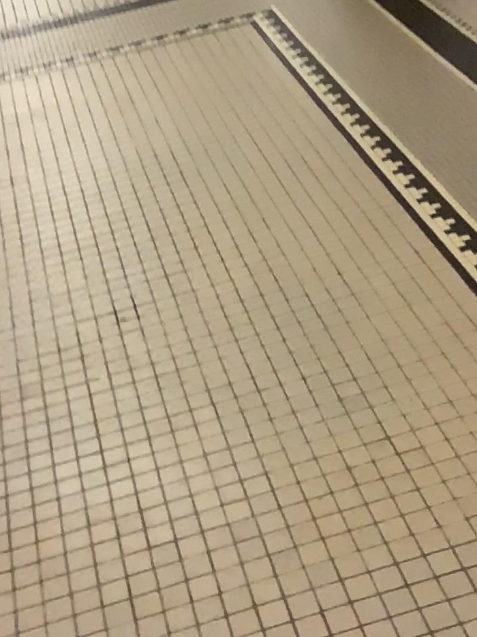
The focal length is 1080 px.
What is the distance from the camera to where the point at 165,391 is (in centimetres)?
212

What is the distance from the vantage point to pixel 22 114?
340 centimetres

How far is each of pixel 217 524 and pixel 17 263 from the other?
108 centimetres

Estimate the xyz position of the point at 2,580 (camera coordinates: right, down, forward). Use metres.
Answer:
(-0.38, 0.42, 1.78)

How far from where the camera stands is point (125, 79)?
3508 mm

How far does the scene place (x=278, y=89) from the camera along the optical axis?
3241mm

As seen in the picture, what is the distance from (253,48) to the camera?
3558mm

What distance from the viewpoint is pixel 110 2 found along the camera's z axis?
421 cm

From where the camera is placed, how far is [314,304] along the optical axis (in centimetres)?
227

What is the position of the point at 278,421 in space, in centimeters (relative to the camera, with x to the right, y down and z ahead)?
(7, 19, 199)

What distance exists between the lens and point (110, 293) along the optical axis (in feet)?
8.01

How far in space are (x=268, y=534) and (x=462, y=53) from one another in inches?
77.5

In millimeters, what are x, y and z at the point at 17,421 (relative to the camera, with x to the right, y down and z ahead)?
(-429, 200, 2109)

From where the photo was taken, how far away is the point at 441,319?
215 centimetres
